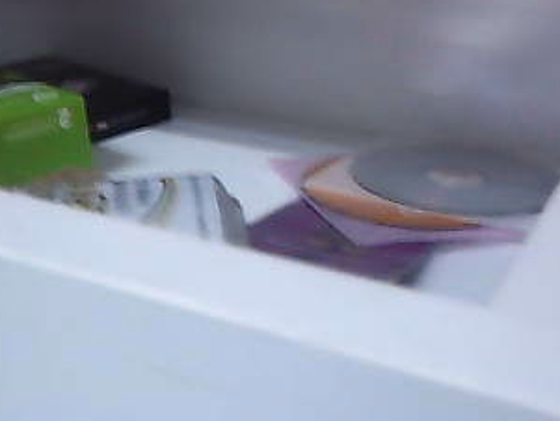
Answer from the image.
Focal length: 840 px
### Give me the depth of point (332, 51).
0.574 m

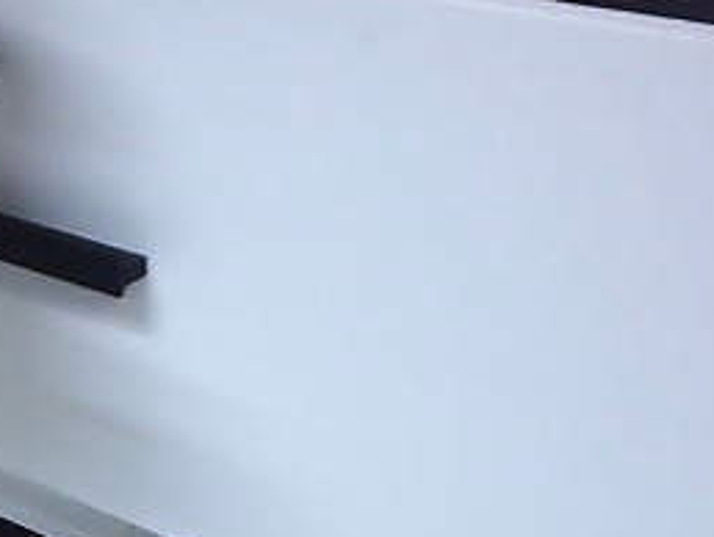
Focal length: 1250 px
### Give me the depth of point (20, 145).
0.459 m

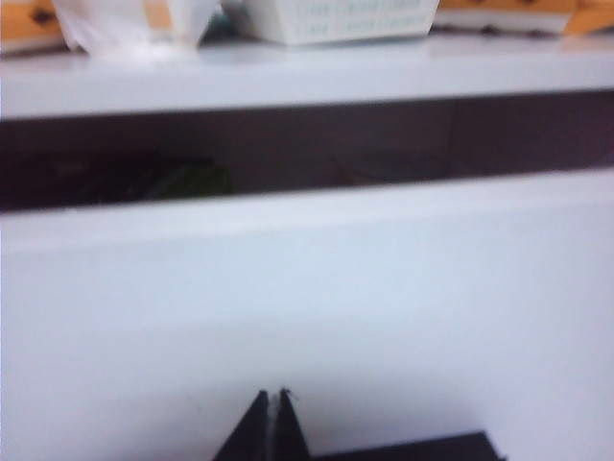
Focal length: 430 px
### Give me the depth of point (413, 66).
0.215 m

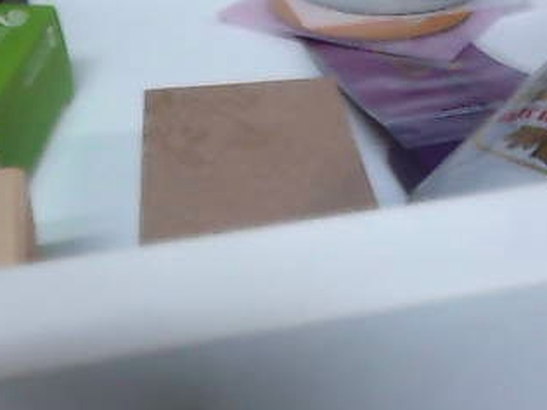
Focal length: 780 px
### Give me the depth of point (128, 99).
0.384 m

